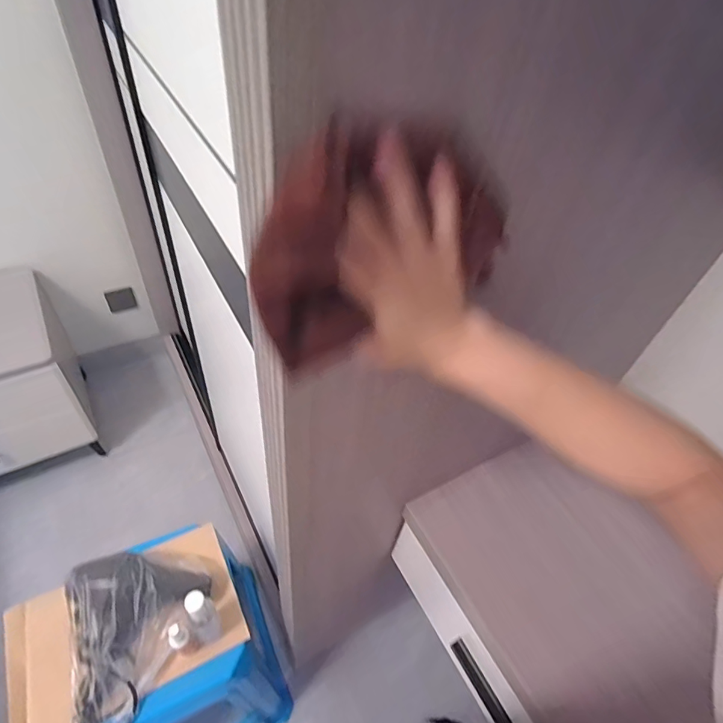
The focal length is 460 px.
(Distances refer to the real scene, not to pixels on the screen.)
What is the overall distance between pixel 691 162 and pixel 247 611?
3.810 feet

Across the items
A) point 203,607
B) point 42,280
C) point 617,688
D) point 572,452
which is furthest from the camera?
point 42,280

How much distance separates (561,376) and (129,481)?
5.093 feet

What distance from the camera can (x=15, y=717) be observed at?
0.694 meters

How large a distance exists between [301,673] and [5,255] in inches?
55.88

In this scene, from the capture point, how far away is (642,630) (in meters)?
0.583

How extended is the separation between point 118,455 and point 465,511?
1.292m

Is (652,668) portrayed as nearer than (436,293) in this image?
No

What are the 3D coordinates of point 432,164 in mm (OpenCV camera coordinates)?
(36, -101, 234)

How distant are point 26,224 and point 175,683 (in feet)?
4.249

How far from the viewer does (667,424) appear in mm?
322

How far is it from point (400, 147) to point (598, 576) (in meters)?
0.650

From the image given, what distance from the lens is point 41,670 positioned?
0.749m

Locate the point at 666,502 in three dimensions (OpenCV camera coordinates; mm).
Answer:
(205, 95, 307)

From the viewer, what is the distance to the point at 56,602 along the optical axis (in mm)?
824

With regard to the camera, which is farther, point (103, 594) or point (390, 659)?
point (390, 659)

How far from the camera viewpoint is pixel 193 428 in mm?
1563

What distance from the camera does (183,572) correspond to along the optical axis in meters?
0.791

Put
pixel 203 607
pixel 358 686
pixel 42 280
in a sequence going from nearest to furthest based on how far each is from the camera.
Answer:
1. pixel 203 607
2. pixel 358 686
3. pixel 42 280

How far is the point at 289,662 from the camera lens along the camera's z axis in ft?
3.799

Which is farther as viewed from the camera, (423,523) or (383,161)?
(423,523)

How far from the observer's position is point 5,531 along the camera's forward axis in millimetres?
1311

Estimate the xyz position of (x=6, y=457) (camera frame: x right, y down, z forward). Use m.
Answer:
(-0.984, 0.266, 1.271)
